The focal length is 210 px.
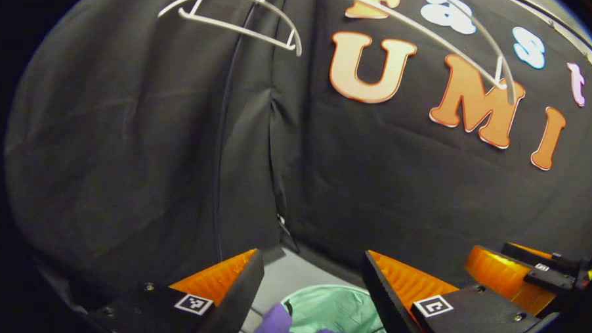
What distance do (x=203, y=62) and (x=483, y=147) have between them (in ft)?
3.17

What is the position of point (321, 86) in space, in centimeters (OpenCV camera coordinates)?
(9.1, -34.6, 74.0)

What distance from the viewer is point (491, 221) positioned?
0.55 meters

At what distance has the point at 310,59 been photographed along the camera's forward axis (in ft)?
2.36

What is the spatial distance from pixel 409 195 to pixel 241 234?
0.66 meters

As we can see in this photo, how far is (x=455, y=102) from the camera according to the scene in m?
0.52

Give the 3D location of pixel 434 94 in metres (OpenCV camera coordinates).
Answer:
(0.457, -0.273, 0.550)

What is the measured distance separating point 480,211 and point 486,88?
0.54 m

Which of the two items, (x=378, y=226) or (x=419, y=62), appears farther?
(x=378, y=226)

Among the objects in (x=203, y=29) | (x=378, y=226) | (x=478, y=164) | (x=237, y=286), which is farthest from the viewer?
(x=378, y=226)

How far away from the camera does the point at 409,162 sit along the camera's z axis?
25.92 inches

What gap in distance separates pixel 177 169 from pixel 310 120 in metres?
0.53

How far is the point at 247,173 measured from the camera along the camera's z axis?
2.255 ft

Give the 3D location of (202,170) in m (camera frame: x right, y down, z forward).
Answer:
(-0.273, 0.014, 0.569)

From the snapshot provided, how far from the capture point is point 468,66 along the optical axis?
1.483 ft

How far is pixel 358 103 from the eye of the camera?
0.69 meters

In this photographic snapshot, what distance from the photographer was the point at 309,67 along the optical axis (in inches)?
28.76

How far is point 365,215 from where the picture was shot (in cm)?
79.0

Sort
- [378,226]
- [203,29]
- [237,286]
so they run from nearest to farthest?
1. [237,286]
2. [203,29]
3. [378,226]

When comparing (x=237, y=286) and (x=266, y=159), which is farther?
(x=266, y=159)

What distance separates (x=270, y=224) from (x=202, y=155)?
1.483 ft

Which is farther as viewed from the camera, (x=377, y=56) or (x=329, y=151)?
(x=329, y=151)

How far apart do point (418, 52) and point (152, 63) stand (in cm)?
78.7
